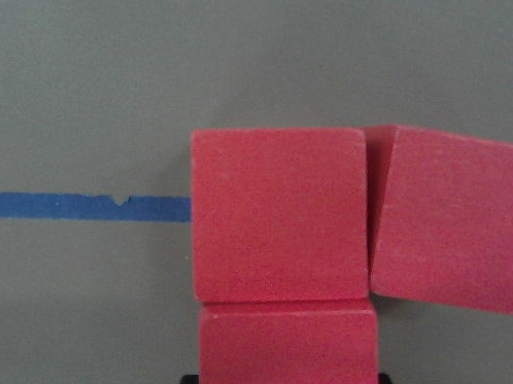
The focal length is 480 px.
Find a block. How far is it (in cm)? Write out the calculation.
Position in the image: (279, 193)
Edge pixels: (192, 216), (365, 213)
Size in pixels = √((365 − 192)² + (216 − 213)²) = 173 px
Actual size ≈ 5.1 cm
Depth = focal length × actual size / size in pixels = 480 × 5.1 / 173 = 14.2 cm
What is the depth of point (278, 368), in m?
0.136
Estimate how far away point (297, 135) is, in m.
0.142
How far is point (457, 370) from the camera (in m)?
0.192
